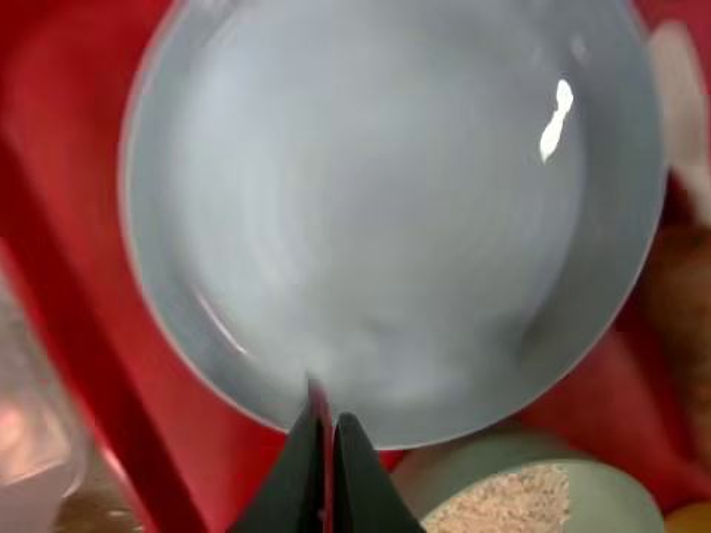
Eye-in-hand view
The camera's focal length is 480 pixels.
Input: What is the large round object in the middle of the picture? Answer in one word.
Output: Plate
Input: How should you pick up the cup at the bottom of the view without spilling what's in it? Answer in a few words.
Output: Grip gently and keep it upright.
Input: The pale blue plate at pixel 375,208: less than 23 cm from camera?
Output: yep
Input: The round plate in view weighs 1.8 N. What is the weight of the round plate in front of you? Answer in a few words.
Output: 1.8 N
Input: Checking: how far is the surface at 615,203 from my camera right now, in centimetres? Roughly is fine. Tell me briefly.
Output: Its depth is about 18 cm.
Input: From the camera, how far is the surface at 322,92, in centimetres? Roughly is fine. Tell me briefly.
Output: About 16 cm from the camera.
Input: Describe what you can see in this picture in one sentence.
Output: A pale grey-blue plate sits on a red surface with a light green cup of pale, crumbly contents below it, dark gripper tips at the bottom edge, and a few partly visible items around the sides.
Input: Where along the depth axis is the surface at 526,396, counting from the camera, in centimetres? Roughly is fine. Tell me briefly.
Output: Estimated at 19 cm.
